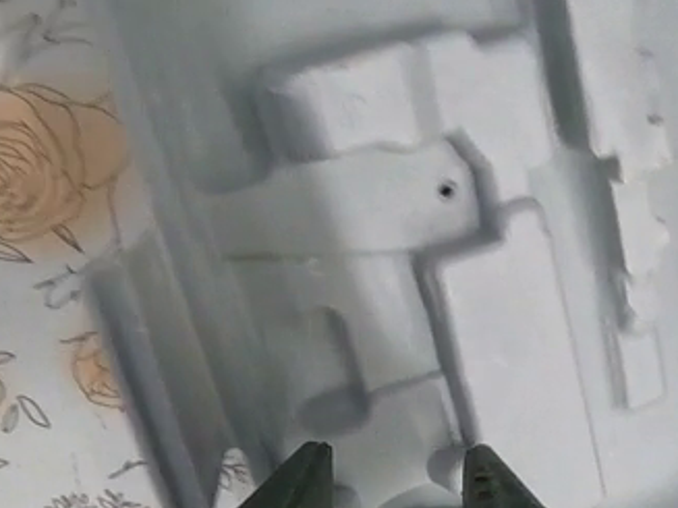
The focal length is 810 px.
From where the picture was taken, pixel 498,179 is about 5.8 inches away.
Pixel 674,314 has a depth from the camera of 6.5 inches.
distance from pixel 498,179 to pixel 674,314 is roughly 2.1 inches
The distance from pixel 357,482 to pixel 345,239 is 1.9 inches.
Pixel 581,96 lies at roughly 5.8 inches from the camera.
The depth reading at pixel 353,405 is 6.0 inches.
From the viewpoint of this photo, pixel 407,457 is 6.1 inches away.
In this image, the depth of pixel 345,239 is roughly 5.8 inches.
